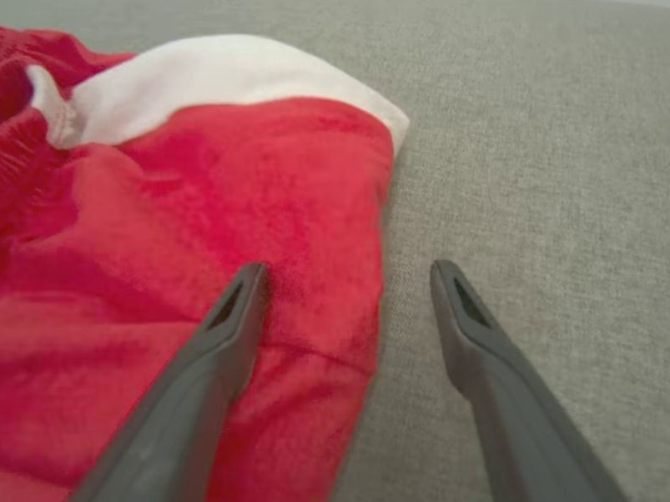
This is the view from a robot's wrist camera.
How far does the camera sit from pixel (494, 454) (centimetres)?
6.6cm
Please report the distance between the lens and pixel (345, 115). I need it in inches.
5.2in
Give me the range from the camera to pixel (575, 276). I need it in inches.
4.6in
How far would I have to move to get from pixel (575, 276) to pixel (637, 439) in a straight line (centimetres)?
4.6cm
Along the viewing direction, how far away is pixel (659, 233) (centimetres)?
12.1cm
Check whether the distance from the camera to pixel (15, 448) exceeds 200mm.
No
